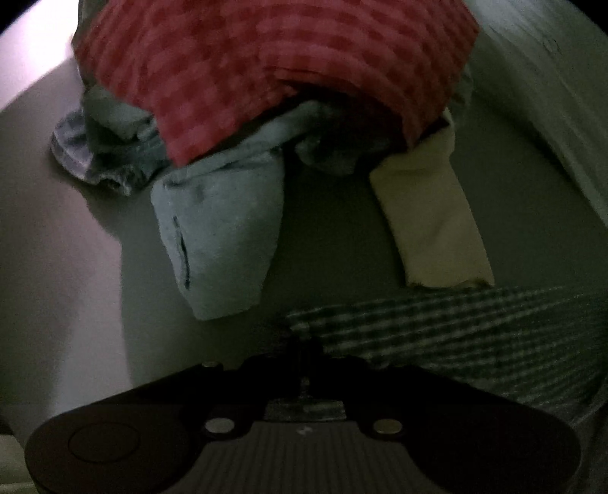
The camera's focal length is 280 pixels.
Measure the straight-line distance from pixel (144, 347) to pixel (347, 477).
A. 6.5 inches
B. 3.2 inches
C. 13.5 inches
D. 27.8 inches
A
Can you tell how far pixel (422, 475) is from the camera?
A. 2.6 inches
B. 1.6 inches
B
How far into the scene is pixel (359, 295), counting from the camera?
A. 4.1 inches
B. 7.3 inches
B
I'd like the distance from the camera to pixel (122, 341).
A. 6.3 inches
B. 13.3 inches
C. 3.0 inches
A
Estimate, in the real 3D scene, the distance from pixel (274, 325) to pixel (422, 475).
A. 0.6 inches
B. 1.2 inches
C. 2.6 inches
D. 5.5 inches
D
